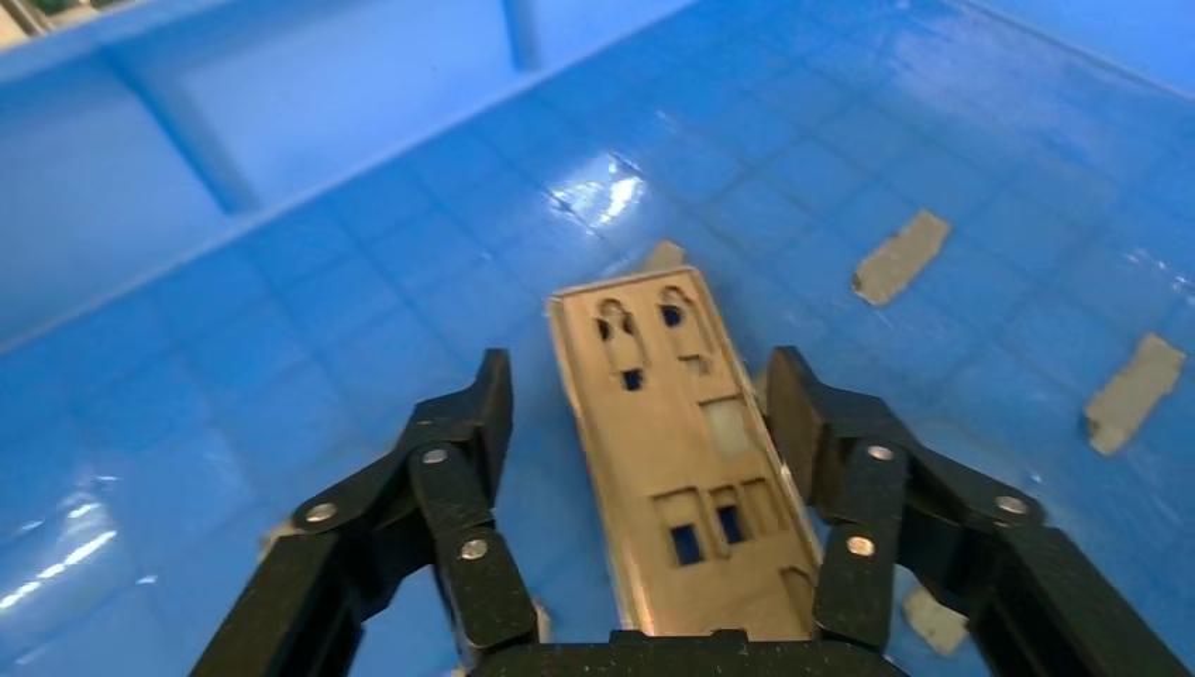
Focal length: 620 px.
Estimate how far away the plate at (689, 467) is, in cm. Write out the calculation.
Actual size ~ 4.5 cm
Opposite edges: (593, 486), (773, 443)
Size in the image = sqrt((773 - 593)**2 + (486 - 443)**2) = 185 px
Depth = focal length * actual size / size in the image = 620 * 4.5 / 185 = 15.1 cm
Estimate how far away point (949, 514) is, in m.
0.103
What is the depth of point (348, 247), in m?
0.200
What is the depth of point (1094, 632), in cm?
7.4
